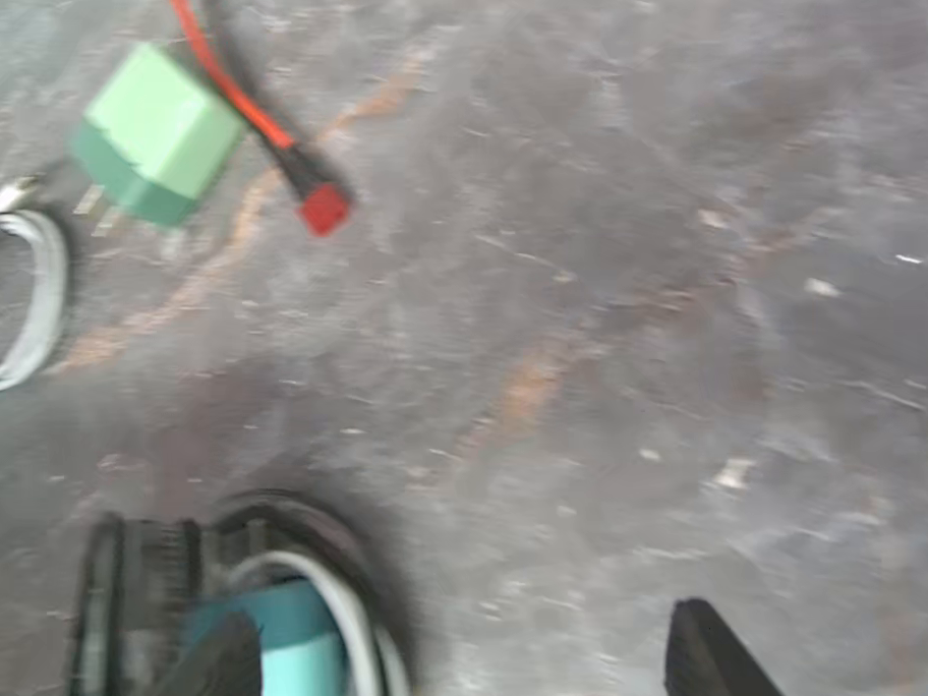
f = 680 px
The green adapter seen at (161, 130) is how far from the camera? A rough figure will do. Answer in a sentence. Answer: The depth of the green adapter seen at (161, 130) is 22 cm.
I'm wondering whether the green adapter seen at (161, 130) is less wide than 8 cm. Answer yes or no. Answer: Yes
